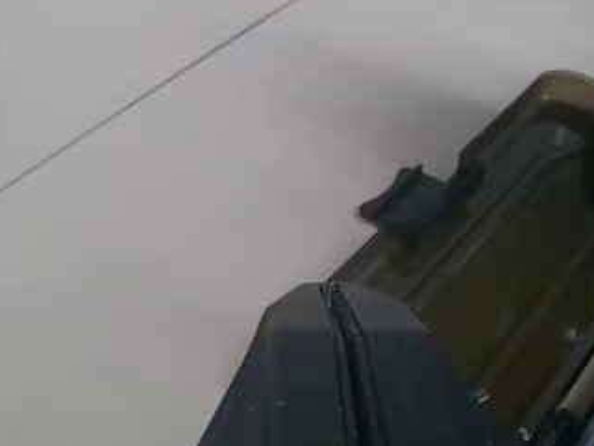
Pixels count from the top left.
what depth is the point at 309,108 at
32.5 cm
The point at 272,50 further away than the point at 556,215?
Yes
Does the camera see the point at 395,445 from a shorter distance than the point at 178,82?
Yes
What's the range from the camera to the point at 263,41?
36.7 cm
